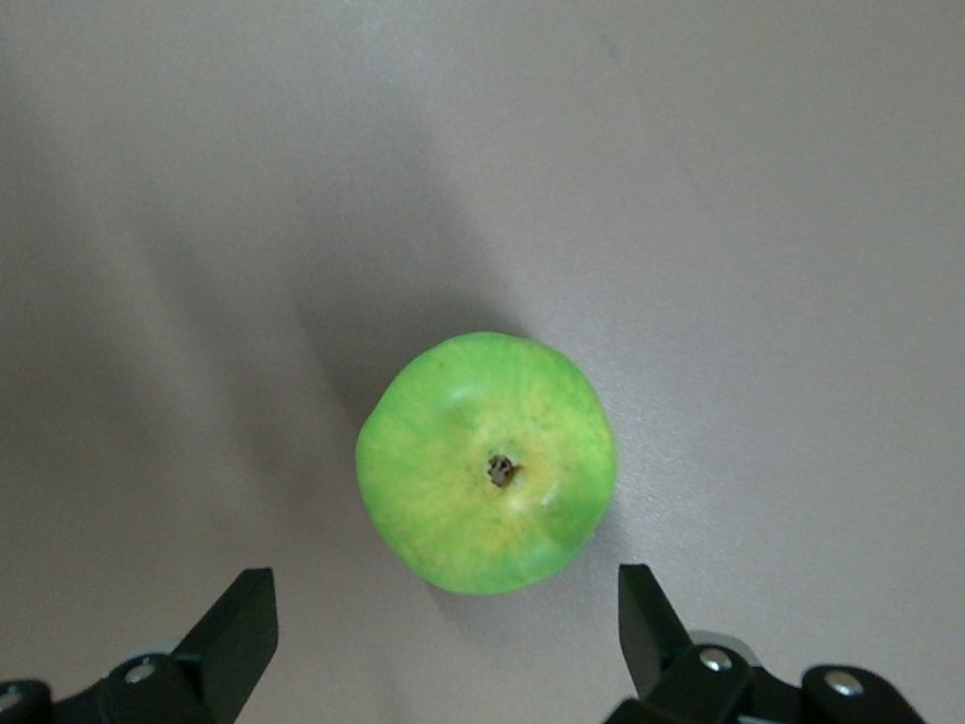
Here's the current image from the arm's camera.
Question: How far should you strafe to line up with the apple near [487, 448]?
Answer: right: 11 millimeters

